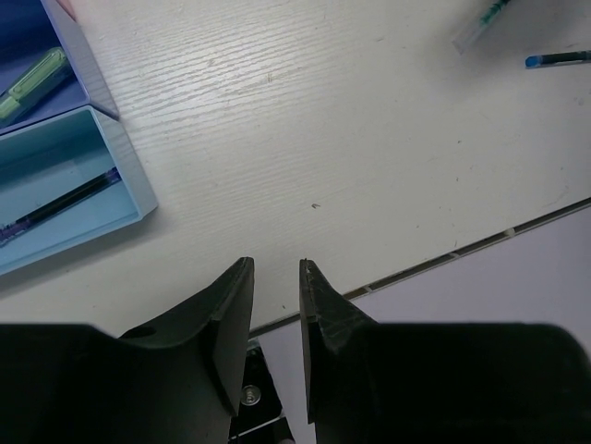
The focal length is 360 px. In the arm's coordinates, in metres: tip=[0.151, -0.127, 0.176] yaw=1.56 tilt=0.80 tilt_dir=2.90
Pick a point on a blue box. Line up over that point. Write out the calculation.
Blue box: pixel (48, 157)
Where the gripper would land: (238, 223)
Offset right in the image ≈ -0.143 m
Offset up in the image ≈ 0.052 m
Image right, in the arm's axes = (cos(yaw), sin(yaw)) = (cos(1.56), sin(1.56)) = (0.011, 1.000)
Image up, in the arm's axes = (-sin(yaw), cos(yaw)) = (-1.000, 0.011)
Move = offset right × image right + offset up × image up = -0.143 × (0.011, 1.000) + 0.052 × (-1.000, 0.011) = (-0.054, -0.142) m
Goal = tip + move = (0.151, -0.127) + (-0.054, -0.142) = (0.097, -0.269) m
Length of the move = √((-0.054)² + (-0.142)²) = 0.152 m
Lined up before moving (within 0.02 m)? 0.152 ≥ 0.02, so no
